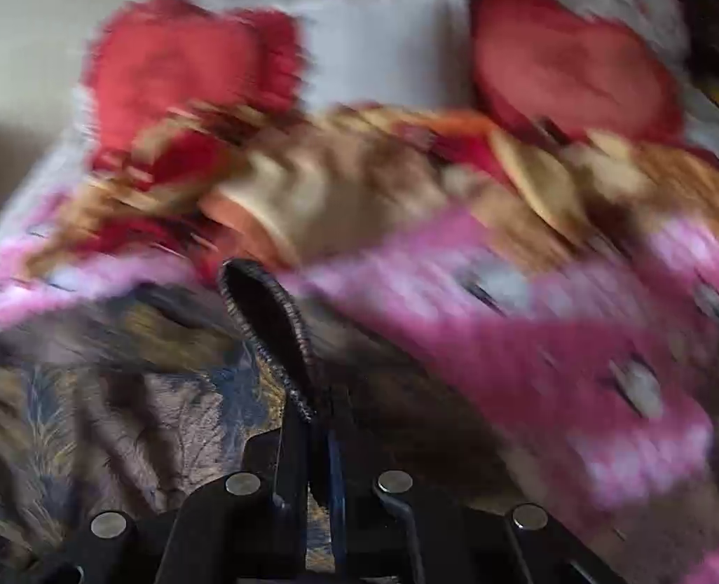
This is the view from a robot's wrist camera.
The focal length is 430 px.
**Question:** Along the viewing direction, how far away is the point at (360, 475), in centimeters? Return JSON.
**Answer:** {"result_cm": 8.2}

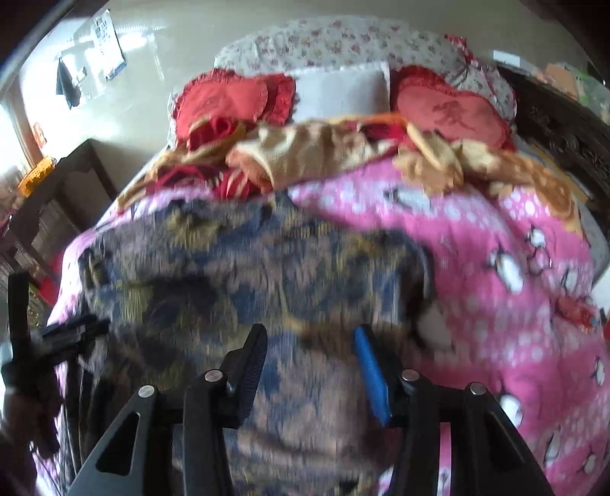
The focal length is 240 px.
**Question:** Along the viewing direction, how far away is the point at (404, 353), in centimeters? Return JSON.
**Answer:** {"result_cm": 14.5}

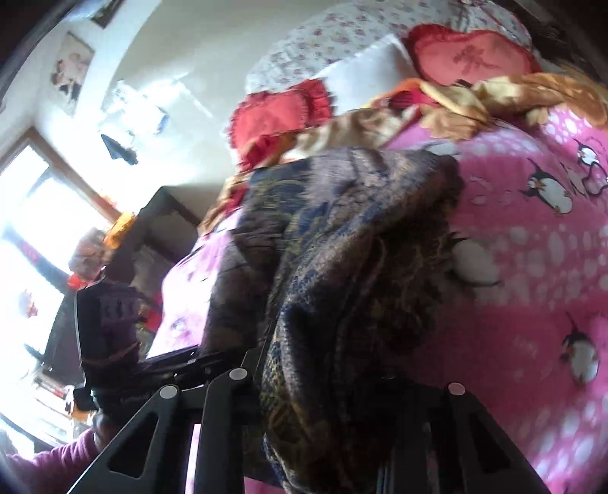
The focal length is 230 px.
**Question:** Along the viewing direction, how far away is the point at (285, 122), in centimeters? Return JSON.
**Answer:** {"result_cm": 58.6}

